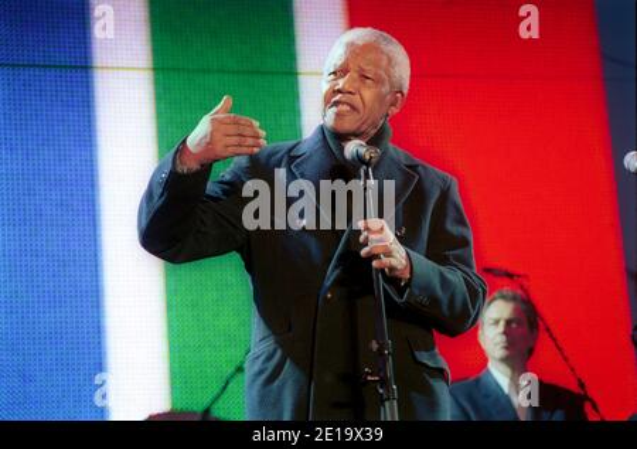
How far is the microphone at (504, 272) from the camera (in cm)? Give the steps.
Edge pixels: (481, 269), (526, 276)
True size across the line of sight ≈ 14.1 cm
Apparent size = √((526 - 481)² + (276 - 269)²) = 46 px
Focal length ≈ 2560 px
Depth = focal length · true size / apparent size = 2560 · 14.1 / 46 = 784.7 cm
